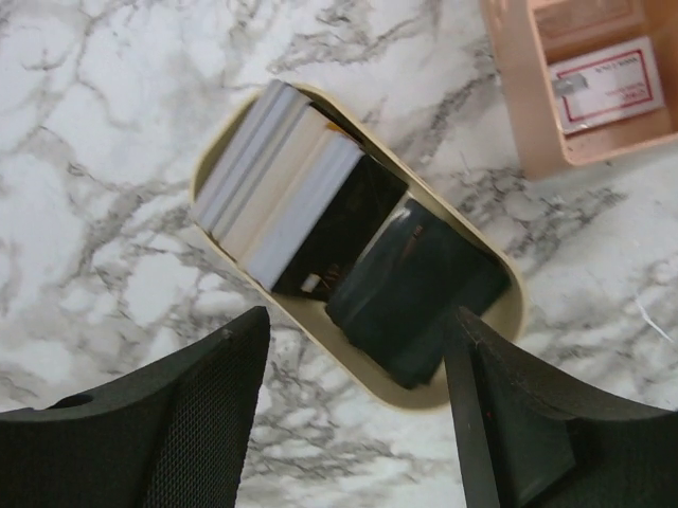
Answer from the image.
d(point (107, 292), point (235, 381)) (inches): 9.6
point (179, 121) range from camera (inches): 11.8
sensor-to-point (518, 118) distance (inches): 9.2
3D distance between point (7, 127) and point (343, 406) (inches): 11.5
